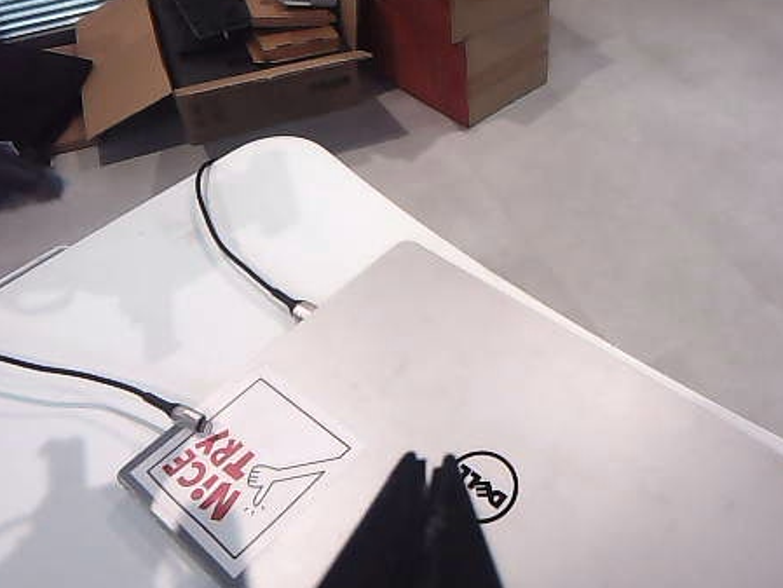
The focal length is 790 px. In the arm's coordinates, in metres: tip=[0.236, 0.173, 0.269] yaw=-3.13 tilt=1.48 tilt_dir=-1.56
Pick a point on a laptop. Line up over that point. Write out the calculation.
Laptop: pixel (611, 489)
Where the gripper would land: below the picture
Gap right in the picture ≈ 0.070 m
Gap up in the picture ≈ 0.185 m
Picture right, in the arm's axes = (cos(yaw), sin(yaw)) = (cos(-3.13), sin(-3.13)) = (-1.000, -0.012)
Picture up, in the arm's axes = (-sin(yaw), cos(yaw)) = (0.012, -1.000)
Move = gap right · picture right + gap up · picture up = 0.070 · (-1.000, -0.012) + 0.185 · (0.012, -1.000) = (-0.068, -0.186) m
Target = tip + move = (0.236, 0.173) + (-0.068, -0.186) = (0.168, -0.013) m
Distance to move = √((-0.068)² + (-0.186)²) = 0.198 m
Lined up before moving (within 0.02 m)? 0.198 ≥ 0.02, so no
